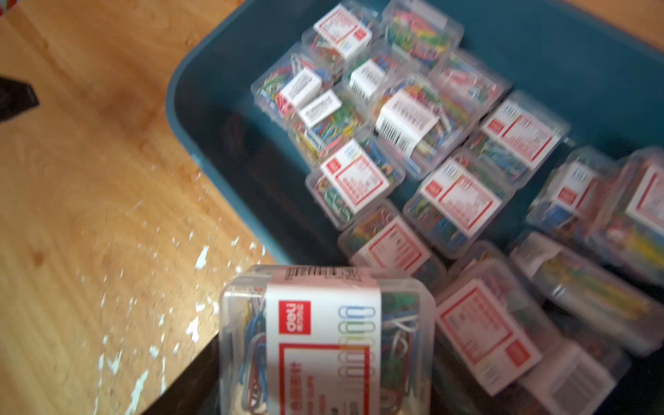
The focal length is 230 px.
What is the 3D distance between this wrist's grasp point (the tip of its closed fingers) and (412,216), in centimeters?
11.8

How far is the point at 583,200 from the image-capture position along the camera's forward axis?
0.552 feet

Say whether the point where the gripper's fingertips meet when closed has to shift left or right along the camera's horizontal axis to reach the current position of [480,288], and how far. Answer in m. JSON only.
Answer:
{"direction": "right", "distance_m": 0.093}

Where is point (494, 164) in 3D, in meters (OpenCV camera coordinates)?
(0.135, -0.029, 0.185)

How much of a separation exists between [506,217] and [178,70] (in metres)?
0.290

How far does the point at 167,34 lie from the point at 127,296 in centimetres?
30.0

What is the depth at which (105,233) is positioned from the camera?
0.779 feet

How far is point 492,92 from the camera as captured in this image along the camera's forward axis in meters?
0.183

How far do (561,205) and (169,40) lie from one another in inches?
17.45

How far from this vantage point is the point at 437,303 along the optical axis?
14.3cm

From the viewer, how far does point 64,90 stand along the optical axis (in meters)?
0.298

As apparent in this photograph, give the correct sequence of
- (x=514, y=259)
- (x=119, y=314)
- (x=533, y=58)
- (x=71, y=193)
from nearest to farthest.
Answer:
(x=514, y=259) → (x=533, y=58) → (x=119, y=314) → (x=71, y=193)

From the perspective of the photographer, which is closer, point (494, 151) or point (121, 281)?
point (494, 151)

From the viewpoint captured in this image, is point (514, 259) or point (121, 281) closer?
point (514, 259)

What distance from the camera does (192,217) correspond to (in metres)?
0.232

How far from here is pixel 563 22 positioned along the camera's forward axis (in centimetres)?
16.4

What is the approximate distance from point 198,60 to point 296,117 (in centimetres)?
8.8

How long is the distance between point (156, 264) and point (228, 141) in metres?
0.130

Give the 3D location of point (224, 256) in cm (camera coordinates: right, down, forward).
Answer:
(-9.5, 4.6, 21.9)

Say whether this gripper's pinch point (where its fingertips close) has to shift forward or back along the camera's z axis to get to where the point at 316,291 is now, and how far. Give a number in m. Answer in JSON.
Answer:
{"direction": "back", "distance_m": 0.039}

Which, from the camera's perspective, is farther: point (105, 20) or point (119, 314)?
point (105, 20)

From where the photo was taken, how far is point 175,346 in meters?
0.202

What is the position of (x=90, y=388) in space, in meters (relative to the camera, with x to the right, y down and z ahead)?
(-0.202, 0.149, 0.200)

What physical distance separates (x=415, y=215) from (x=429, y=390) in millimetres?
136

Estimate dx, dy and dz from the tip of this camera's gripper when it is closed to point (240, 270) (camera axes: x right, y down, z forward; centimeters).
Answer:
(-7.9, 0.7, 11.8)

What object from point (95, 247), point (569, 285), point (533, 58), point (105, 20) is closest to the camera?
point (569, 285)

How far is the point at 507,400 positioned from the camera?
0.128 metres
